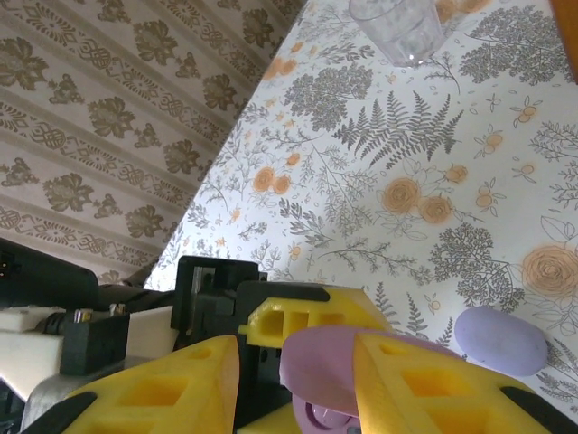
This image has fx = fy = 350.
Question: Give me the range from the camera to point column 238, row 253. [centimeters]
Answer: About 49.4 centimeters from the camera.

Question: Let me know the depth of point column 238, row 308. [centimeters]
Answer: Point column 238, row 308 sits about 14.8 centimeters away.

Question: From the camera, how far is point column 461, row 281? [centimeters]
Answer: Maybe 30.3 centimeters.

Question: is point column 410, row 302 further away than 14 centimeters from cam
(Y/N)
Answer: Y

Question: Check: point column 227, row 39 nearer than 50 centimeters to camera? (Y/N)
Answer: N

